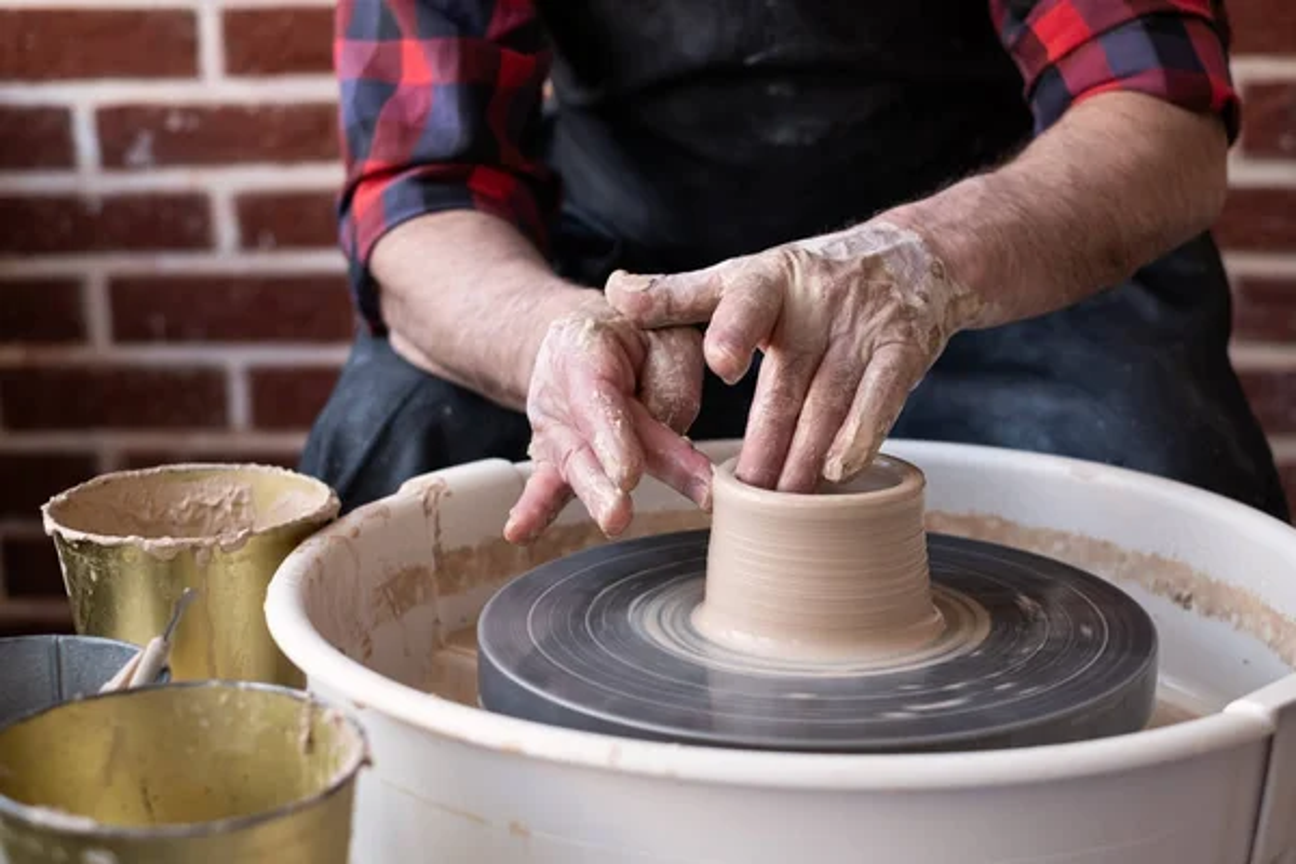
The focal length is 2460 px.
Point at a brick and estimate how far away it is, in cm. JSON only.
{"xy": [232, 309], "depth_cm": 204.0}
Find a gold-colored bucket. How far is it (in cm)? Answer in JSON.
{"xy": [186, 551], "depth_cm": 119.2}
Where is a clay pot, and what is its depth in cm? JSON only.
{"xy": [819, 567], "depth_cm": 115.2}
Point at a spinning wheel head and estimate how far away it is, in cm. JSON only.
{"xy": [744, 700], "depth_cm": 110.7}
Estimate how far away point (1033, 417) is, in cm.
152.9
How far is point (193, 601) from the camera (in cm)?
120.3
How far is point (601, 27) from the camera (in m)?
1.610
